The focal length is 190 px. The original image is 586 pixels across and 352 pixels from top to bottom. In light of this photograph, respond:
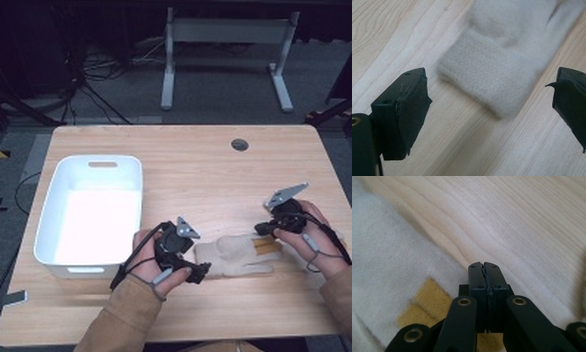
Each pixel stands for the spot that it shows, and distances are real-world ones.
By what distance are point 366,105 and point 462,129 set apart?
8.0 centimetres

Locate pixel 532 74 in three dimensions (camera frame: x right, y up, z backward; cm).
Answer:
(6.1, 1.3, -17.7)

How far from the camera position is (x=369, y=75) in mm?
165

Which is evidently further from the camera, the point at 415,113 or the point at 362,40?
the point at 362,40

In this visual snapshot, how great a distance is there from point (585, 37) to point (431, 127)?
0.18m

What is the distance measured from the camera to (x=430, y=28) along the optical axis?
0.606 feet

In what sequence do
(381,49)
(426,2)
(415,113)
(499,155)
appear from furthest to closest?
1. (426,2)
2. (381,49)
3. (499,155)
4. (415,113)

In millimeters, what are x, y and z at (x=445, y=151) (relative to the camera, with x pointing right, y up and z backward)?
(-18, -49, -150)

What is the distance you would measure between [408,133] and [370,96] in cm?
9.5

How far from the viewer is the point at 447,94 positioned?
165 mm

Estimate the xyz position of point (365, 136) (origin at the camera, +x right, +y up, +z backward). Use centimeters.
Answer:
(-3.4, -1.6, -6.5)

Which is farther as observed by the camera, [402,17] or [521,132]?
[402,17]

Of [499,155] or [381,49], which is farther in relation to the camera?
[381,49]

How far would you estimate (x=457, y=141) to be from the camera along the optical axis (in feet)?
0.50

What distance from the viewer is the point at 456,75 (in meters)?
0.17

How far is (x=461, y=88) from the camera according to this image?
0.549 feet

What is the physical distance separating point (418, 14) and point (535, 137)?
0.16 metres

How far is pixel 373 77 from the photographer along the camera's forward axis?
0.540 ft

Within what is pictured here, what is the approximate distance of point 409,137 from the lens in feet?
0.28

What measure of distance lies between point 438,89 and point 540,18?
0.437 ft

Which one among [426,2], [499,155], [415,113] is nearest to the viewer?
[415,113]

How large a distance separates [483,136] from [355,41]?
0.464 ft

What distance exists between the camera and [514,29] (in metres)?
0.19
